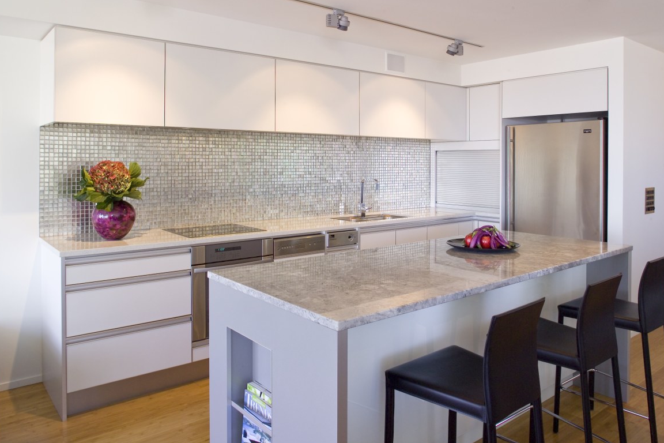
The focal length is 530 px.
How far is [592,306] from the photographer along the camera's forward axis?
2.13m

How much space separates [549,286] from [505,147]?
2250 millimetres

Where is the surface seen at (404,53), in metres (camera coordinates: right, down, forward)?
(0.66, -1.51, 4.79)

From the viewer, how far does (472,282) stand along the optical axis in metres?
2.07

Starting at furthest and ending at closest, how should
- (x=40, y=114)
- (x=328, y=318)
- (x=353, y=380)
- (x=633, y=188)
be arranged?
(x=633, y=188)
(x=40, y=114)
(x=353, y=380)
(x=328, y=318)

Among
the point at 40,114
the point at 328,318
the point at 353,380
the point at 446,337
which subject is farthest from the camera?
the point at 40,114

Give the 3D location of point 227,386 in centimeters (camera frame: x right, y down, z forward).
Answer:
(-42, 67, 214)

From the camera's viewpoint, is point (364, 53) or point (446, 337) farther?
point (364, 53)

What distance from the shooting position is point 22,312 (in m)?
3.47

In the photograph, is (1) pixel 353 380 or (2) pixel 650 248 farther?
(2) pixel 650 248

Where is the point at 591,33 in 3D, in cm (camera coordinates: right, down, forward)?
(200, -145, 406)

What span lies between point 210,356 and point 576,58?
12.7 feet

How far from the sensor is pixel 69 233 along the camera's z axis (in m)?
3.55

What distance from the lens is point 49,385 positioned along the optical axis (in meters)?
3.30

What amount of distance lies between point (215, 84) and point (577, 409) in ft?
10.0

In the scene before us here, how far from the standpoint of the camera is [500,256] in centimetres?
269

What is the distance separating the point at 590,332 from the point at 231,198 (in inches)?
112

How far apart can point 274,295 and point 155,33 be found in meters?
2.29

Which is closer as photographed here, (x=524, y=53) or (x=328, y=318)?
(x=328, y=318)

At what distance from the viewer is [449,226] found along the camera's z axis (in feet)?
16.3

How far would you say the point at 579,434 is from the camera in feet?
9.03

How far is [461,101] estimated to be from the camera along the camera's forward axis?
5314 mm

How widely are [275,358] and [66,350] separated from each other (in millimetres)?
1729
